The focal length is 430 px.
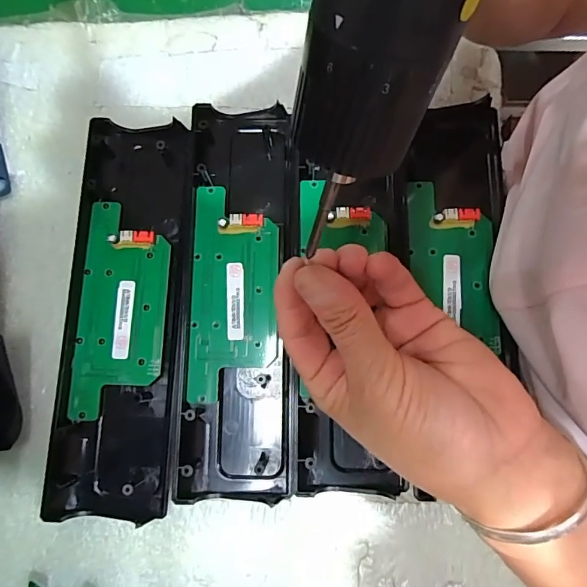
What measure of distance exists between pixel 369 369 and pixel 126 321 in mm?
175

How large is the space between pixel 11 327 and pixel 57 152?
12.4 cm

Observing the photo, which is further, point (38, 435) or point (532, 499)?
point (38, 435)

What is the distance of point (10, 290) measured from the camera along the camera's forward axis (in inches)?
11.41

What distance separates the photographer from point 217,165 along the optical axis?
300 millimetres

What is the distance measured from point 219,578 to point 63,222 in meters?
0.247

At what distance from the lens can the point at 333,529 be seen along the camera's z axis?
259mm

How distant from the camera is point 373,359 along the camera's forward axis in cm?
16.1

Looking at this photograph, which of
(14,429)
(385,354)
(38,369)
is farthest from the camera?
(38,369)

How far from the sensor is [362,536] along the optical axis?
259 millimetres

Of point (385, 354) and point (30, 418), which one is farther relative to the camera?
point (30, 418)

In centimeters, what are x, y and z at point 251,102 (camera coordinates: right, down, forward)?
(-3.0, -13.7, 31.0)

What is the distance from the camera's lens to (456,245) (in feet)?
0.907

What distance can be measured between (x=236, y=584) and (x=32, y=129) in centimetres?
32.9

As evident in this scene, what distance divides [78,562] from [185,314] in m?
0.160

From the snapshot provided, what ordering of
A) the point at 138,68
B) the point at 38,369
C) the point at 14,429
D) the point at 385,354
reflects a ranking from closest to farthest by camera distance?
the point at 385,354 → the point at 14,429 → the point at 38,369 → the point at 138,68

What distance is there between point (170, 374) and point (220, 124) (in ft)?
0.563

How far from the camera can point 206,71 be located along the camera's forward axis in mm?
311

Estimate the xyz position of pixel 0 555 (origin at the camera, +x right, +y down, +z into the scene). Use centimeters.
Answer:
(-17.6, 15.8, 26.1)

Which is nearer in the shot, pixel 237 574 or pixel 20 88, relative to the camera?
pixel 237 574

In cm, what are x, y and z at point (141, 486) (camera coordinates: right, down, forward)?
(-9.2, 11.6, 26.1)

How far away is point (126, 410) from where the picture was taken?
27.0cm

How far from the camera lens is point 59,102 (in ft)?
1.016
